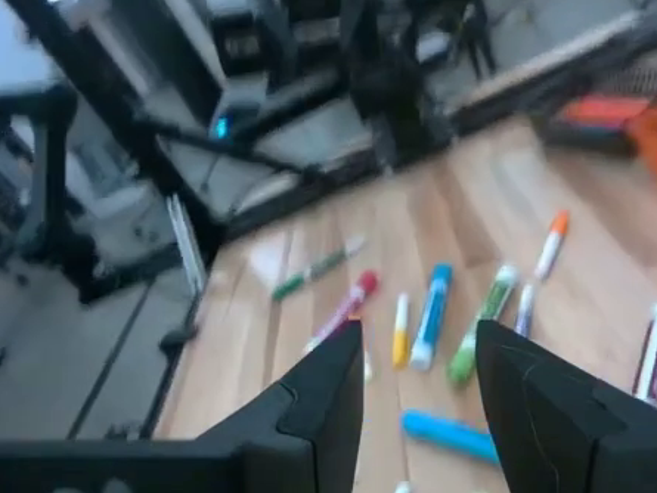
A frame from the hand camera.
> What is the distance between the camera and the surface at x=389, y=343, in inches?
17.3 inches
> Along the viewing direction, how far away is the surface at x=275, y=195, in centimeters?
80.6 centimeters
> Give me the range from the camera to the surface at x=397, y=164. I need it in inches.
27.4 inches
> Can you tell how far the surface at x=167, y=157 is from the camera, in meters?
0.720 meters
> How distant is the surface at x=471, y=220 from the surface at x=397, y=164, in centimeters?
20.3 centimeters
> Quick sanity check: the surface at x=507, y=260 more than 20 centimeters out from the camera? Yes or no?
Yes
